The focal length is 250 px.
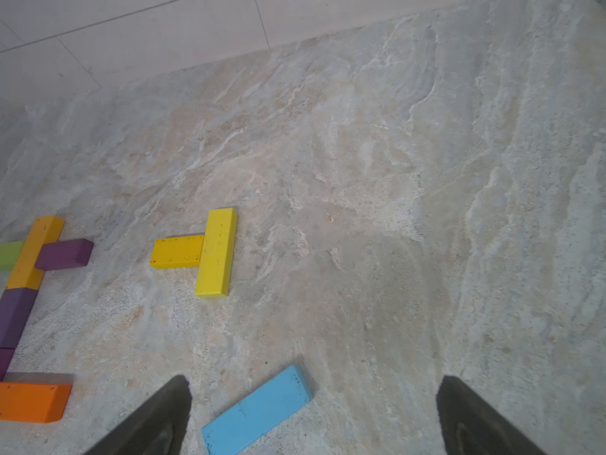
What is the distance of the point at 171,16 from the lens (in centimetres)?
40.3

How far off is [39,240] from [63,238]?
2.2cm

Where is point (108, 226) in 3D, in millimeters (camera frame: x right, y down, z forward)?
(-251, -1, 343)

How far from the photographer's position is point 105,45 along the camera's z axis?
16.93 inches

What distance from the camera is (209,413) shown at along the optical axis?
216 mm

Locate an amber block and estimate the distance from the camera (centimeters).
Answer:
(36, 252), 33.0 centimeters

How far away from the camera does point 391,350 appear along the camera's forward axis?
202mm

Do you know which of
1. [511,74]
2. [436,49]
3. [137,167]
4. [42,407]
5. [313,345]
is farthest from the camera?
[137,167]

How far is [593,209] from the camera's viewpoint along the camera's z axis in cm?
21.1

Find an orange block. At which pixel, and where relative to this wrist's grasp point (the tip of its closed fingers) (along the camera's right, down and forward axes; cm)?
[22, 402], offset (-27.2, 10.0, 15.3)

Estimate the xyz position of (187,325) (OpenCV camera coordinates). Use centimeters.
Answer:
(-11.4, 9.2, 25.4)

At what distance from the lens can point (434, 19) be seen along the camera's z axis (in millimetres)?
369

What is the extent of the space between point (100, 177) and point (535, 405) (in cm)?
54.3

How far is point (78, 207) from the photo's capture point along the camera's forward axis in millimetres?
372

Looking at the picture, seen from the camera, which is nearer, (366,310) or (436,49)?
(366,310)

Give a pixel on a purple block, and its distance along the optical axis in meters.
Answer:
(64,254), 0.319 meters

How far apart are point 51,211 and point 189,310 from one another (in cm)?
29.2

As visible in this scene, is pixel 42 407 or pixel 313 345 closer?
pixel 313 345

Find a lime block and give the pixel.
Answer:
(0, 255)

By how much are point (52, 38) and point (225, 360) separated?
52.9cm

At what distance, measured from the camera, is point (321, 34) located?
421mm
